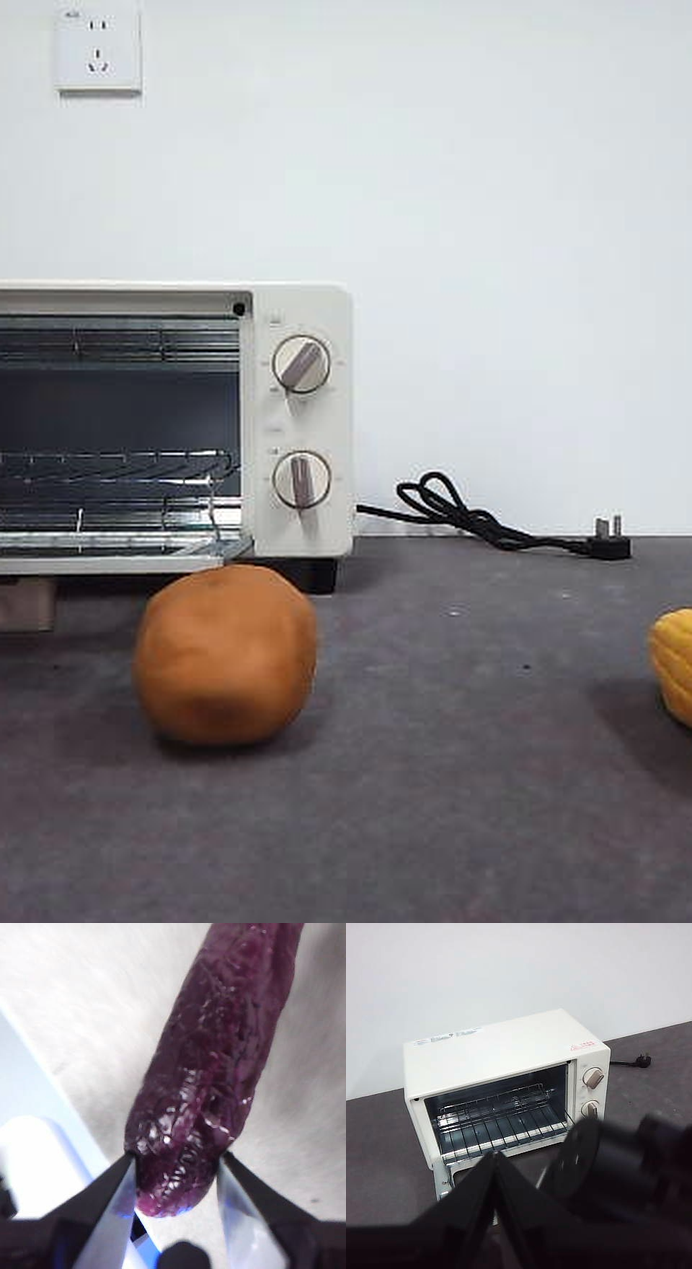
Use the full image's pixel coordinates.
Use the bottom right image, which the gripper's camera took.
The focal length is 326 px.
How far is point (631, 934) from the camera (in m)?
0.843
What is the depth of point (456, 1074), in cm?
55.9
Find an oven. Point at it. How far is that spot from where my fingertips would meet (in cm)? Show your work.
Where the fingertips would meet: at (497, 1175), depth ≈ 12.3 cm
Oven: at (495, 1045), depth ≈ 62.3 cm
Ahead = object depth − fingertip depth = 62.3 − 12.3 = 50.0 cm
Right of the fingertips ≈ 0.1 cm
Down from the fingertips ≈ -12.6 cm
Straight-line distance = √(ahead² + right² + down²) = √(50.0² + 0.1² + (-12.6)²) = 51.6 cm
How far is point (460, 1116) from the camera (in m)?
0.731
